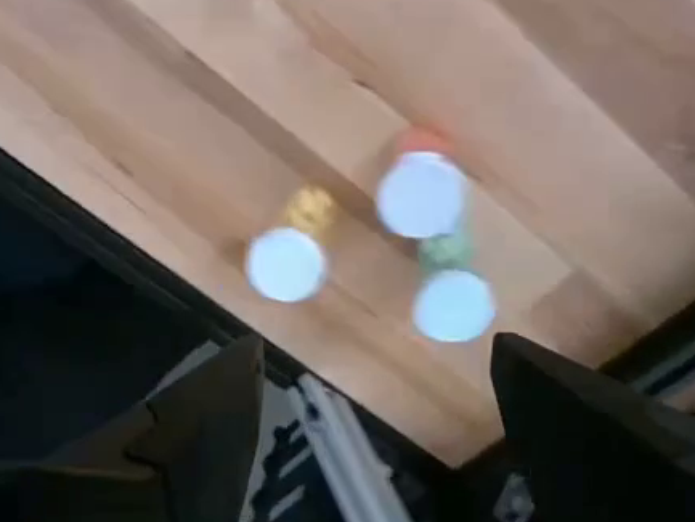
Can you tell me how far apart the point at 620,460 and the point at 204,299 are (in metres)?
0.233

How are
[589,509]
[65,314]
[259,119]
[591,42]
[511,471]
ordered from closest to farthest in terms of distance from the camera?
1. [589,509]
2. [591,42]
3. [259,119]
4. [511,471]
5. [65,314]

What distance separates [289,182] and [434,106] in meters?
0.071

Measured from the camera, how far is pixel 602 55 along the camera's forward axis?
7.76 inches

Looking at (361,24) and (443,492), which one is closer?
(361,24)

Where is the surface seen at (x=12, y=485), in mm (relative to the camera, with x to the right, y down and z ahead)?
(-23, 15, 34)

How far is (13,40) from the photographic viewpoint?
22.1 cm

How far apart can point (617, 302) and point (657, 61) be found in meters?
0.106

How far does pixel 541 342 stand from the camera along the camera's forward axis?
0.847 ft

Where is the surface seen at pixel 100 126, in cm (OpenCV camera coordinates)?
(-11.3, -6.2, 23.4)

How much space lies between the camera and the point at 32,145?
9.53 inches

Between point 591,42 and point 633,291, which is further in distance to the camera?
point 633,291

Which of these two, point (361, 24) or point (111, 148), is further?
point (111, 148)

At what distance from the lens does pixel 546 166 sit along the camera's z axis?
0.720 feet

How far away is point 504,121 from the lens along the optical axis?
21.3cm

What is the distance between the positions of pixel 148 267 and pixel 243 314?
5.4 cm

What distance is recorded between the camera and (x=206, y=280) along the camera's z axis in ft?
0.871

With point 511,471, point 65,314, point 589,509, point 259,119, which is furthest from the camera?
point 65,314

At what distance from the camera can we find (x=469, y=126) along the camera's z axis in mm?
216

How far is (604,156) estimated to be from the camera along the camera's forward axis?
21.4 centimetres

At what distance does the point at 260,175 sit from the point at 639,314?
0.187 metres

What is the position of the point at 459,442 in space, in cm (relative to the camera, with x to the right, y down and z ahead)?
(6.4, 10.3, 29.5)

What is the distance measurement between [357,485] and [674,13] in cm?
23.8
